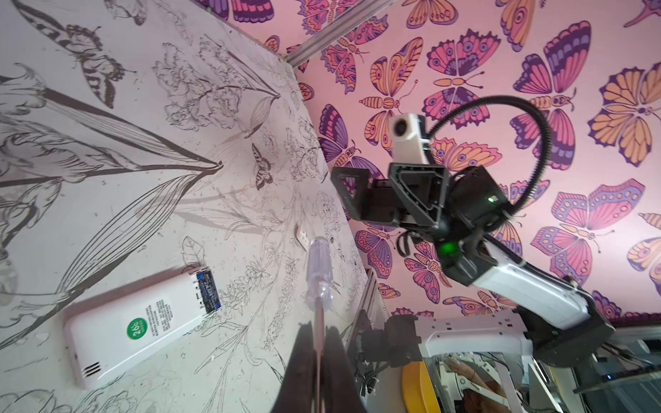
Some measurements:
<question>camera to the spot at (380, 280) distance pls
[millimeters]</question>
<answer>891 mm</answer>
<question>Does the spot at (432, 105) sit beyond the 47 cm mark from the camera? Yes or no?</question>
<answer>yes</answer>
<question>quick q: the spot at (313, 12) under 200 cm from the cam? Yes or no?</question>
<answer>yes</answer>
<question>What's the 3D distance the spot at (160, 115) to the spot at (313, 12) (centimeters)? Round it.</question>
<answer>55 cm</answer>
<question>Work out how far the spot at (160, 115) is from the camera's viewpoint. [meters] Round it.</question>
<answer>0.29 m</answer>
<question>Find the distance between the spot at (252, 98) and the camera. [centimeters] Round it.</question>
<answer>50 cm</answer>
